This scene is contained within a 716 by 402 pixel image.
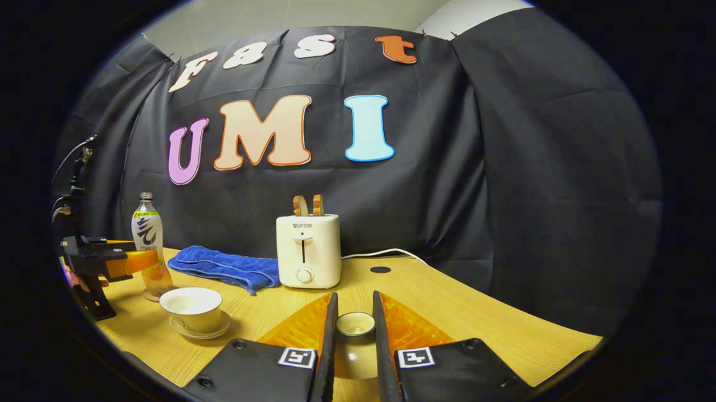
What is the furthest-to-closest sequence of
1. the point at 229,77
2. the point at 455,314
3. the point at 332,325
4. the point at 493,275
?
the point at 229,77 > the point at 493,275 > the point at 455,314 > the point at 332,325

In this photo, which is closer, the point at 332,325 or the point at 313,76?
the point at 332,325

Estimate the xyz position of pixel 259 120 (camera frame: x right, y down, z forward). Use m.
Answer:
(-0.382, -0.358, 0.679)

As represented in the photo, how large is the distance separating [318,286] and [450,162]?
595mm

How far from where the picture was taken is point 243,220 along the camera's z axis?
2.234 ft

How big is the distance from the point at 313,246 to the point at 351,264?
26.1 cm

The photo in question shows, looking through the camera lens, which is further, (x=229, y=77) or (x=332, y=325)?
(x=229, y=77)

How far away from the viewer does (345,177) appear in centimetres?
72.2

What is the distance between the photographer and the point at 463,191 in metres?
0.64

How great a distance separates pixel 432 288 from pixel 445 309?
0.10 meters

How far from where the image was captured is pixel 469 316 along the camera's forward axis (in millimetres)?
238

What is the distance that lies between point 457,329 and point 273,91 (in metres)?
1.00

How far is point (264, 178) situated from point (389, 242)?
516 mm

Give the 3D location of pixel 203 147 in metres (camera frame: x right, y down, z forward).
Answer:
(-0.637, -0.257, 0.648)

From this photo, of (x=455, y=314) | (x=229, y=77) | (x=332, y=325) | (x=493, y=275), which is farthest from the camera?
(x=229, y=77)

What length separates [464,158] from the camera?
634mm

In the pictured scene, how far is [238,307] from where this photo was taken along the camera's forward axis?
0.917 feet

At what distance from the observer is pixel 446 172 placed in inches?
25.71

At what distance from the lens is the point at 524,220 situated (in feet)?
1.51

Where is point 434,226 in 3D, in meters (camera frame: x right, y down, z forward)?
(0.257, 0.097, 0.653)

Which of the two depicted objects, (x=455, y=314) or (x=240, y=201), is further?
(x=240, y=201)

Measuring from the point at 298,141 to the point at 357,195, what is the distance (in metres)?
0.32

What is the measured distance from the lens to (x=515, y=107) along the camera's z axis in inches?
18.18
